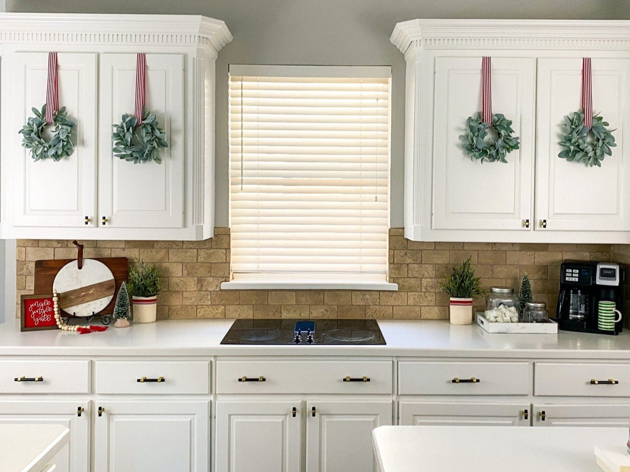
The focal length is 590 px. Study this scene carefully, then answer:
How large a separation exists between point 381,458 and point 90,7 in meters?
2.72

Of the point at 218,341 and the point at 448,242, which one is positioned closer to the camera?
the point at 218,341

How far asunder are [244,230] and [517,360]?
4.95ft

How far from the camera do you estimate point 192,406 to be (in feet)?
8.12

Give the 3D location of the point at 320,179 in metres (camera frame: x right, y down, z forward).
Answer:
(0.03, -0.30, 3.12)

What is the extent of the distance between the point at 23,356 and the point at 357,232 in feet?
5.53

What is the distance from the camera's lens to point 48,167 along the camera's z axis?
270 centimetres

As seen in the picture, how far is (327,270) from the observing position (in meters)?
3.14

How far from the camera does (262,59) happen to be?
3049mm

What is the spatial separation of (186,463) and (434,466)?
1466 millimetres

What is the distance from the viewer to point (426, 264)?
10.2 feet

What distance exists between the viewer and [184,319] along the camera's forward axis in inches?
122

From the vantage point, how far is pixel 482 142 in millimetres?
2663

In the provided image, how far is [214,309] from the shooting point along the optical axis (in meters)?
3.10

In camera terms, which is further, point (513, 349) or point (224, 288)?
point (224, 288)

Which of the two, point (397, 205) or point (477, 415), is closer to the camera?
point (477, 415)

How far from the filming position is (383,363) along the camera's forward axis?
2494 millimetres

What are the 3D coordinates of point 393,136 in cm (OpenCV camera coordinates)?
(41, -52, 306)

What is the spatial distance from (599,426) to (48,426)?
7.09 feet

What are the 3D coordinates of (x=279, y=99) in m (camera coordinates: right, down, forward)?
(-0.19, -0.72, 3.10)

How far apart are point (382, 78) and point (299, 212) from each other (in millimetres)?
828
